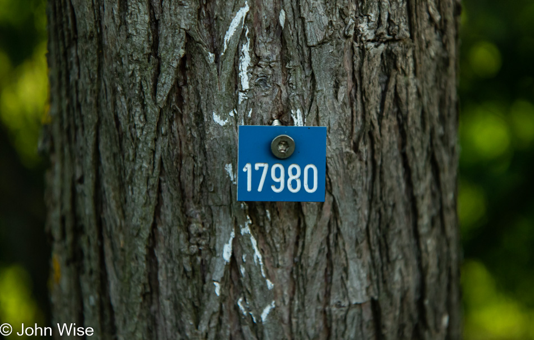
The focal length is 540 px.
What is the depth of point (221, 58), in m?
0.35
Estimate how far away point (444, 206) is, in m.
0.42
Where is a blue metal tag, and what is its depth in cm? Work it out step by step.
Pixel: (279, 170)
Opposite edges: (237, 166), (325, 162)
Apparent size = √((325 - 237)² + (166 - 162)²) = 88 px
Physical size ≈ 5.5 cm
Distance = focal length × physical size / apparent size = 540 × 5.5 / 88 = 33.8 cm
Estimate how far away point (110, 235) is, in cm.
38.1
